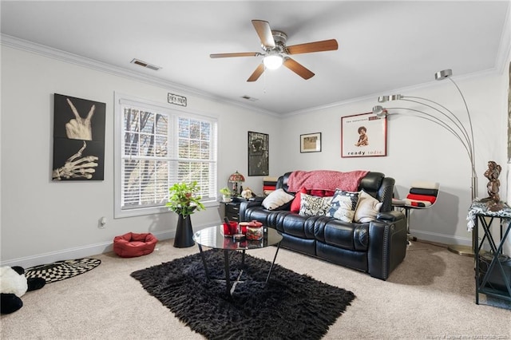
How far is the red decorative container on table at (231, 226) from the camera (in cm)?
240.4
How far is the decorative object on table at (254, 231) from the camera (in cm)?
229.7
